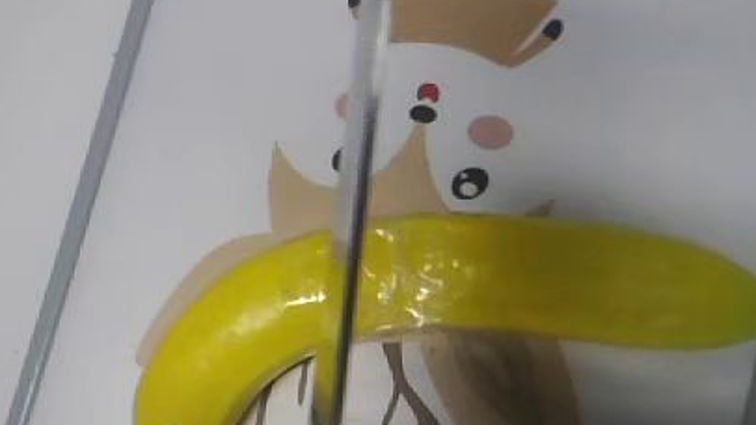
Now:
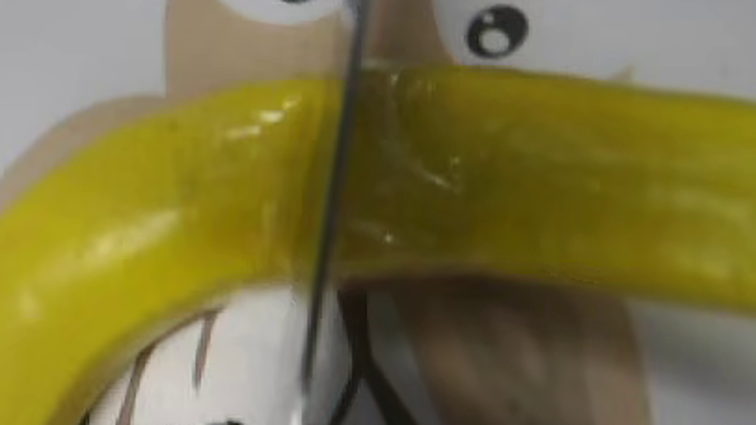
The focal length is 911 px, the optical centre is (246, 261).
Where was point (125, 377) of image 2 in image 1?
[257, 403]
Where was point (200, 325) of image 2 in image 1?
[300, 368]
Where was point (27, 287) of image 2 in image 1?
[204, 348]
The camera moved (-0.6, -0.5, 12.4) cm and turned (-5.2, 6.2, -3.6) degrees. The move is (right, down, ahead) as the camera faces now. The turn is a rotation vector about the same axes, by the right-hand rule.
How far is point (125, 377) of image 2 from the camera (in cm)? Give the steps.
Same point in image 1: (257, 403)
Lens distortion: small
Without the rotation = (257, 403) rotated by (5.2, -6.2, 3.6) degrees = (152, 317)
Parallax in y = 317 − 377 = -60 px
Pixels from centre = 317 − 261 = 56 px
Depth = (focal length × move down − pixels from centre × move ahead) ÷ parallax = (911 × (-0.5) − 56 × 12.4) ÷ (-60) = (-455.5 − 694.4) ÷ (-60) = -1149.9 ÷ (-60) = 19.2 cm
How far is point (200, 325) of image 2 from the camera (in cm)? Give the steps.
Same point in image 1: (300, 368)
Lens distortion: small
Without the rotation = (300, 368) rotated by (5.2, -6.2, 3.6) degrees = (197, 285)
Parallax in y = 285 − 325 = -40 px
Pixels from centre = 285 − 261 = 24 px
Depth = (focal length × move down − pixels from centre × move ahead) ÷ parallax = (911 × (-0.5) − 24 × 12.4) ÷ (-40) = (-455.5 − 297.6) ÷ (-40) = -753.1 ÷ (-40) = 18.8 cm
